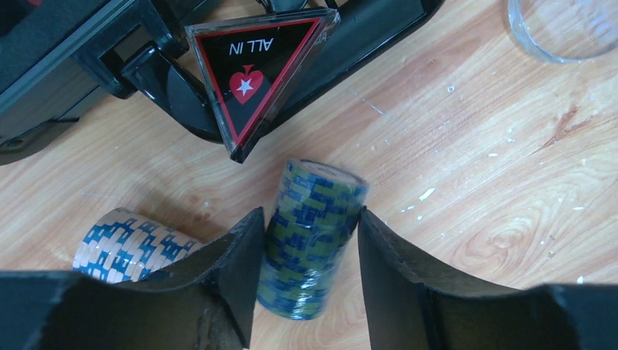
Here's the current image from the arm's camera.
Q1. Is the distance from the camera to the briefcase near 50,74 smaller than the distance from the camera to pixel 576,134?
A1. yes

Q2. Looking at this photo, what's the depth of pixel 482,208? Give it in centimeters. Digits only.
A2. 17

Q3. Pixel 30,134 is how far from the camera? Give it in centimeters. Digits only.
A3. 14

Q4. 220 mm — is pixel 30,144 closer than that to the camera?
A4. yes

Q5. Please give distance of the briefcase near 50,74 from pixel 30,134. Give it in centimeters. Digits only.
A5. 5

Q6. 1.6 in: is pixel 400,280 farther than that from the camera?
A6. yes

